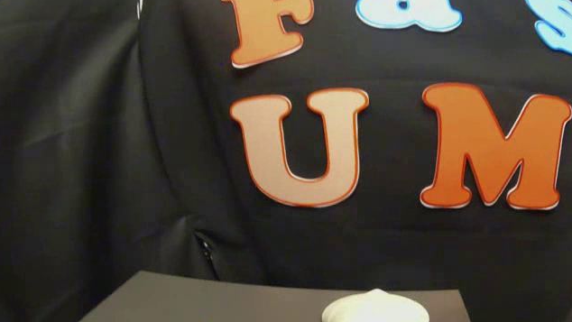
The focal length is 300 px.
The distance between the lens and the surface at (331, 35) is 65.3 centimeters.
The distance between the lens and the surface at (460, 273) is 58.6 centimeters.
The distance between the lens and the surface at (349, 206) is 68.7 centimeters.
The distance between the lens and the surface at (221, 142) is 82.9 centimeters.
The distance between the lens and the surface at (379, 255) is 67.1 centimeters.
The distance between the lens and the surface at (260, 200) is 79.3 centimeters.
